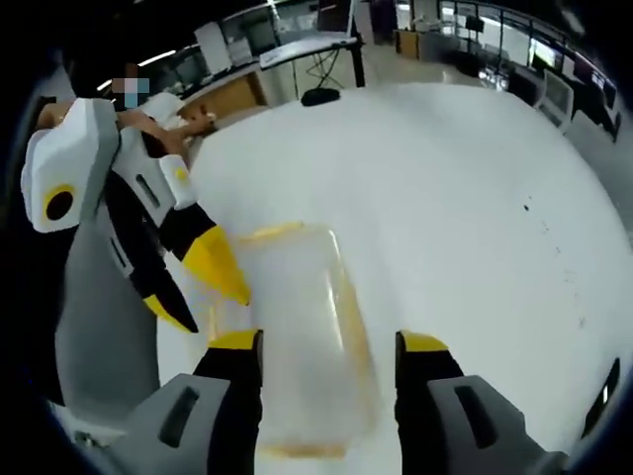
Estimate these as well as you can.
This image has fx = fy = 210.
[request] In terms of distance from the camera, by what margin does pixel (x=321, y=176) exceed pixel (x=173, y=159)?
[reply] 0.210m
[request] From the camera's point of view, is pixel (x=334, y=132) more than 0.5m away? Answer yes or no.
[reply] No
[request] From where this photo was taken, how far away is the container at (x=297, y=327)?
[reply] 0.195m
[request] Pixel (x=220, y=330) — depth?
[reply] 0.205m
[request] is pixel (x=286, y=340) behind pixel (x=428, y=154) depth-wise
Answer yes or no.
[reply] No
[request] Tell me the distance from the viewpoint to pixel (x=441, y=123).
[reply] 0.326m
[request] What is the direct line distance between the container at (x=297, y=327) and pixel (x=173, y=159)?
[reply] 0.178m
